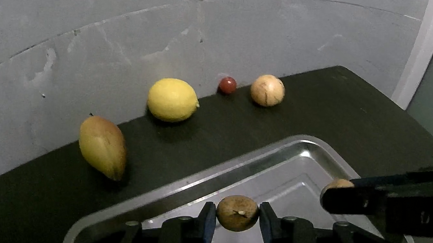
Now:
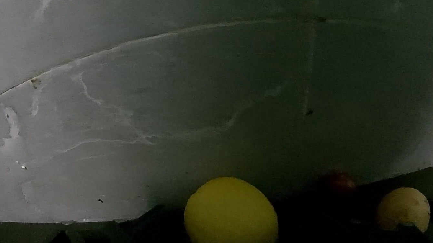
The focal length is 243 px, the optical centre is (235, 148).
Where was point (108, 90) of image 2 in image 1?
[116, 35]
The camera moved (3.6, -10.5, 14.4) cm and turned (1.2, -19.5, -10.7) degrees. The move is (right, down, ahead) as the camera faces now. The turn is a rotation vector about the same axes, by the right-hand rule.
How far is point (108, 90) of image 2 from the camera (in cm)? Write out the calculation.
Match in image 1: (116, 35)
Lens distortion: too large to triangulate
Depth by eye: about 10.2 cm
